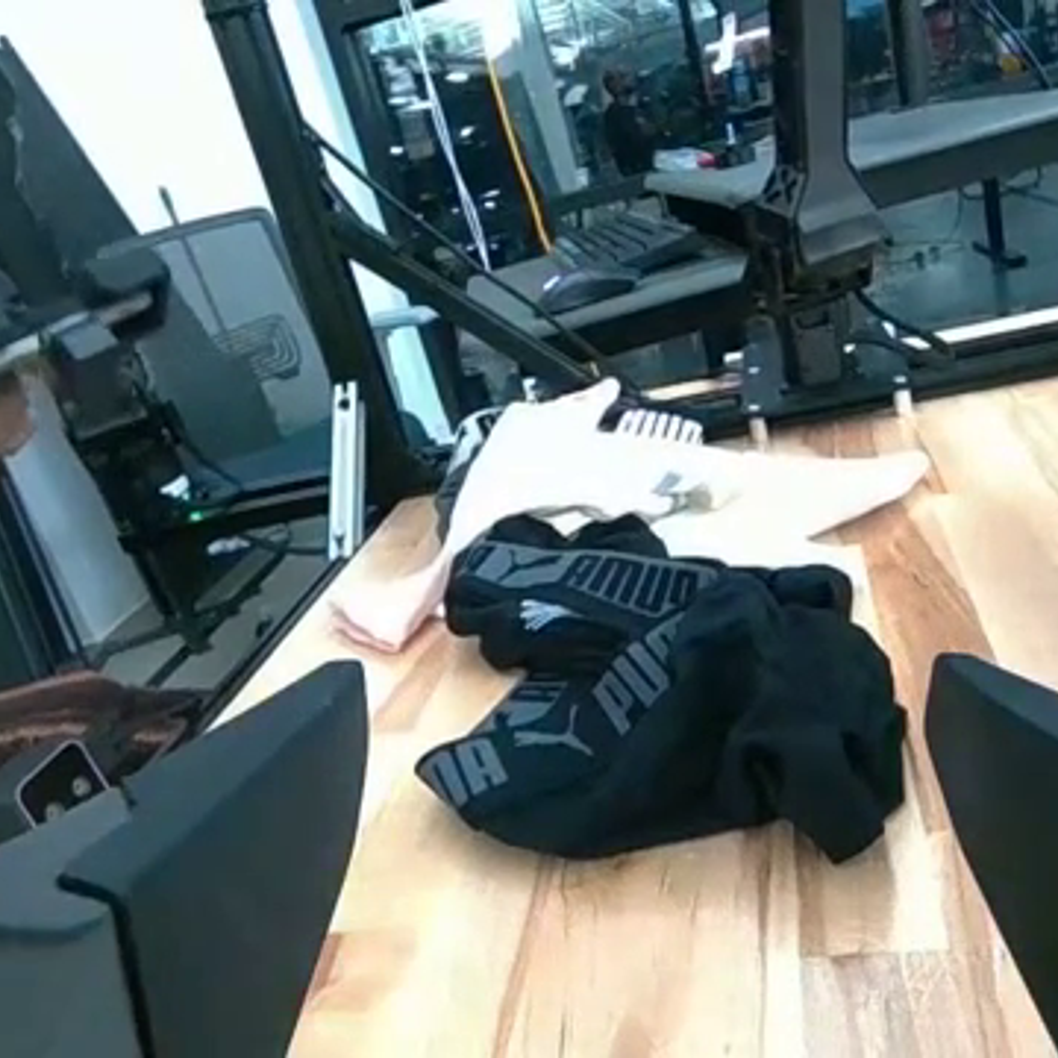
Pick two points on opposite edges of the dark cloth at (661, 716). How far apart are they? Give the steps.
True size ≈ 12.4 cm
Opposite edges: (660, 845), (663, 546)
Size in the image = sqrt((663 - 660)^2 + (845 - 546)^2) = 299 px
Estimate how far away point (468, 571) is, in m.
0.437
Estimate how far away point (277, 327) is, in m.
2.771
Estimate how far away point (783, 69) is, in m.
0.627
